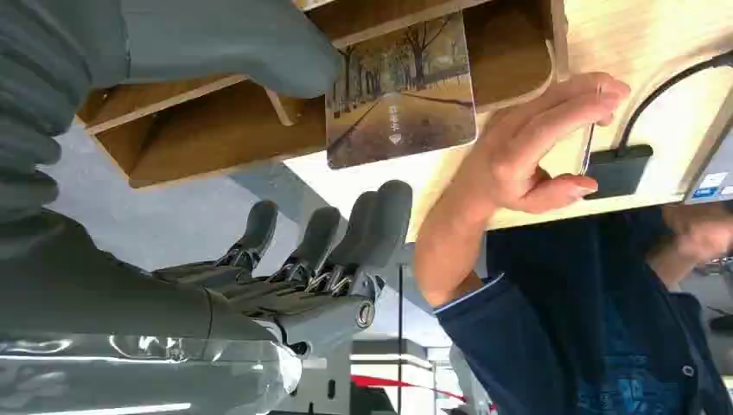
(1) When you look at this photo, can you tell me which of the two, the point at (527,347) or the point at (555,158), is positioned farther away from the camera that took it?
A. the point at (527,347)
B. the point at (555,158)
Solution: A. the point at (527,347)
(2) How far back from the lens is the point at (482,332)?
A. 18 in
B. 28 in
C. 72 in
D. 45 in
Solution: A. 18 in
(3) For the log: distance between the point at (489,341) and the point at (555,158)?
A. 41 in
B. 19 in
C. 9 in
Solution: C. 9 in
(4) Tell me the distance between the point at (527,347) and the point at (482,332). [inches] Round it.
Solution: 2 in
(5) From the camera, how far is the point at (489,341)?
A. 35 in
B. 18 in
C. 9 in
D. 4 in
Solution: B. 18 in
